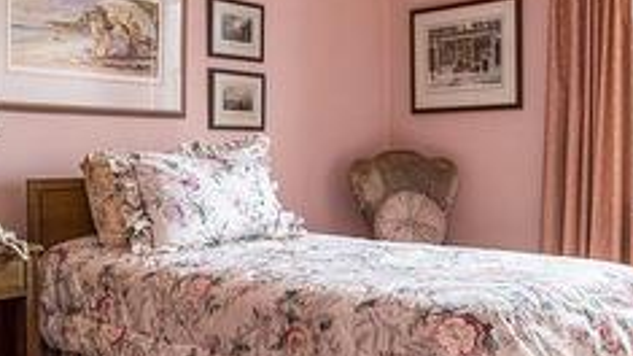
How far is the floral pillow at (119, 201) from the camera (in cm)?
272.1
